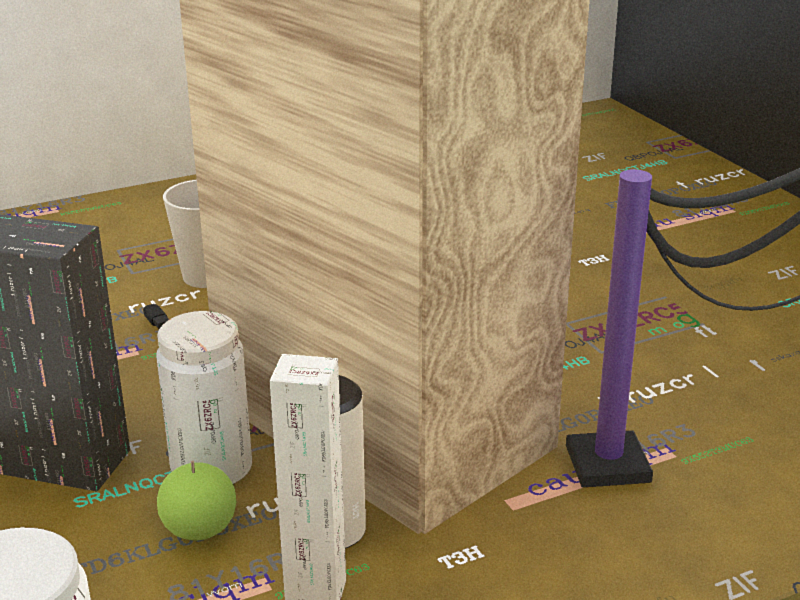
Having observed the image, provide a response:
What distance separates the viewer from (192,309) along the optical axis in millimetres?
1261

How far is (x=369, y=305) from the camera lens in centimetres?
88.8

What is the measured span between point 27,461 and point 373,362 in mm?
315

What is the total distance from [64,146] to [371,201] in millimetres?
757

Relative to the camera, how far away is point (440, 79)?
77.4cm

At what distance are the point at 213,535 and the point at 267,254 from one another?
0.224 metres

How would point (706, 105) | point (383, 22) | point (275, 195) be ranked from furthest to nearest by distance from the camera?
point (706, 105), point (275, 195), point (383, 22)

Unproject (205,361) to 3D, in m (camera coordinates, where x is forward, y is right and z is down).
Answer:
(0.932, -0.151, 0.048)

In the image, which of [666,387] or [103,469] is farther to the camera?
[666,387]

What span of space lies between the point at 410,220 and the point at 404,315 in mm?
78

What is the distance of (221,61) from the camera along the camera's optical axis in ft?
3.008

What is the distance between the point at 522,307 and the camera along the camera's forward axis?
3.060 ft

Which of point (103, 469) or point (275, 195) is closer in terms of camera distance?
point (275, 195)

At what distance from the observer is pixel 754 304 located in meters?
1.264

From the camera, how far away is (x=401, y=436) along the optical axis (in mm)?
917

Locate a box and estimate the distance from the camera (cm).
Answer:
(309, 476), 81.5 cm

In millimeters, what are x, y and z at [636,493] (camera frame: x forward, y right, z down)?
(990, 194, 159)

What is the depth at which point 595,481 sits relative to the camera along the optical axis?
0.993 metres
